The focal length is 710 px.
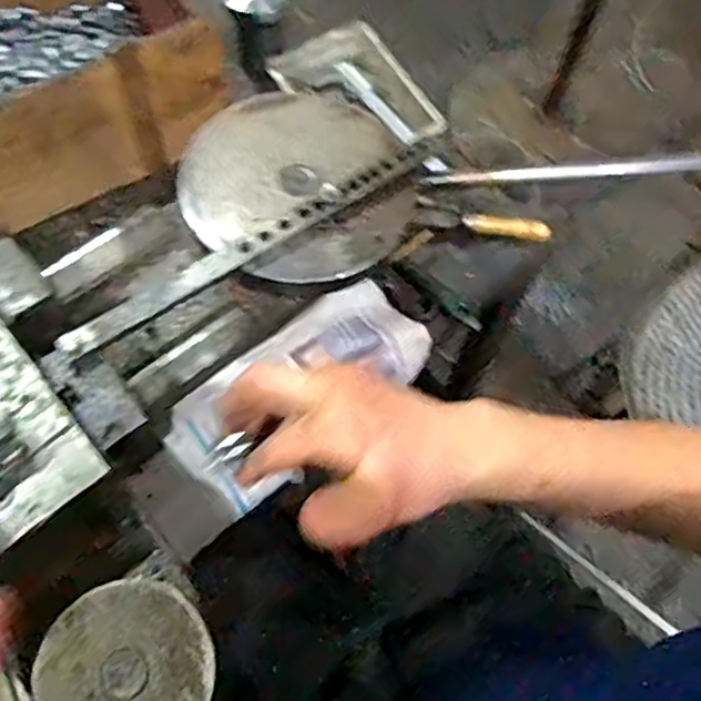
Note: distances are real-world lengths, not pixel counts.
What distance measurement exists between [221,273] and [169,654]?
265 mm

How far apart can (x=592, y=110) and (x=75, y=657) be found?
6.016 feet

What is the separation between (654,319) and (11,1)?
774 mm

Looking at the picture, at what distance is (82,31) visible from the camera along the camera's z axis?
30.34 inches

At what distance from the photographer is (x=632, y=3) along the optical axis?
1745 millimetres

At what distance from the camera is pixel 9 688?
395 mm

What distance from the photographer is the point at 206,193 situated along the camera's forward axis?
0.575 meters

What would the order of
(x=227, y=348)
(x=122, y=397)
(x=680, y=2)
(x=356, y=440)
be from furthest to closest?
(x=680, y=2)
(x=227, y=348)
(x=122, y=397)
(x=356, y=440)

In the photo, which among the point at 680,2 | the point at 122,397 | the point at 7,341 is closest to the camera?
the point at 7,341

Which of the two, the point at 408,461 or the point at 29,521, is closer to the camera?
the point at 408,461

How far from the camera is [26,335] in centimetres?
55.6

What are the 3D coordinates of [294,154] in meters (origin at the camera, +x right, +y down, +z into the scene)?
(-0.047, -0.163, 0.593)

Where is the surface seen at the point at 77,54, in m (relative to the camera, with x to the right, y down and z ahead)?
(-0.290, -0.314, 0.757)

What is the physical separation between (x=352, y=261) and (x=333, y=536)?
0.286 meters

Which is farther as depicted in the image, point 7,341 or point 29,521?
point 7,341

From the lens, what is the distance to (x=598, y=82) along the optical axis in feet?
5.986

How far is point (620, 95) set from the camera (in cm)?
185.8

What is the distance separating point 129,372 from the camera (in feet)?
1.703

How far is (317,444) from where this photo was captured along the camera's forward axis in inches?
13.10

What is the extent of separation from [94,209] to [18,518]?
0.400m

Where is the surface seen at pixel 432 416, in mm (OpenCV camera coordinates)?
(41, 33, 358)

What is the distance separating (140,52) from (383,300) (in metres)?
0.306

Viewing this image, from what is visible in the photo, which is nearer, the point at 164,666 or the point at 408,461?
the point at 408,461
